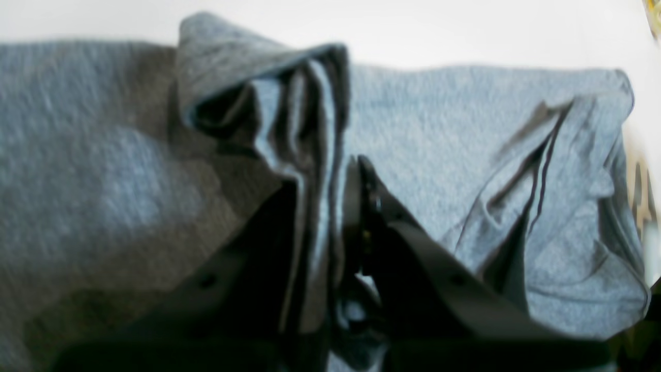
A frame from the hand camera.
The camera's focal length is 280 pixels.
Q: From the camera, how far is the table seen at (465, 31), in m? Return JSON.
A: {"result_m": 0.200}
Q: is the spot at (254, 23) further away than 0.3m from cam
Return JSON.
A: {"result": false}
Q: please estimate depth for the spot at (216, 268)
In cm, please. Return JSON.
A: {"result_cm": 6.6}
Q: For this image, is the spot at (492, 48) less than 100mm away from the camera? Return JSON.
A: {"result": false}
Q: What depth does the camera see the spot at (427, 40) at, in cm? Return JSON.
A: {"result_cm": 18.7}
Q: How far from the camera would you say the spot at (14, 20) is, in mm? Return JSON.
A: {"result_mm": 111}
